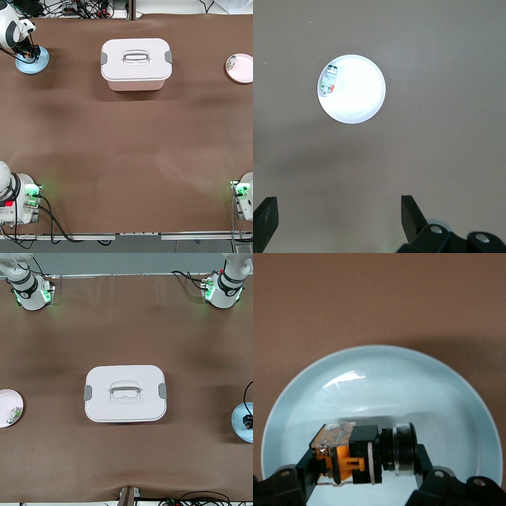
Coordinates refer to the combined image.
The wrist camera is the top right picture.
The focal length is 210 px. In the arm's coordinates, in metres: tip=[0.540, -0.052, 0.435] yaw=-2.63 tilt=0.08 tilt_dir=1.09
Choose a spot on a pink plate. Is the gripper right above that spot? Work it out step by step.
Pink plate: at (357, 96)
Going straight down, the gripper lands at: (357, 121)
Offset right in the picture ≈ -0.001 m
Offset up in the picture ≈ 0.068 m
Picture right, in the arm's axes = (cos(yaw), sin(yaw)) = (cos(-2.63), sin(-2.63)) = (-0.872, -0.490)
Picture up, in the arm's axes = (-sin(yaw), cos(yaw)) = (0.490, -0.872)
Move = offset right * picture right + offset up * picture up = -0.001 * (-0.872, -0.490) + 0.068 * (0.490, -0.872) = (0.034, -0.059) m
New position = tip + move = (0.540, -0.052) + (0.034, -0.059) = (0.574, -0.111) m
Distance to move = sqrt(0.034^2 + (-0.059)^2) = 0.068 m
Lined up (within 0.02 m)? 0.068 >= 0.02, so no
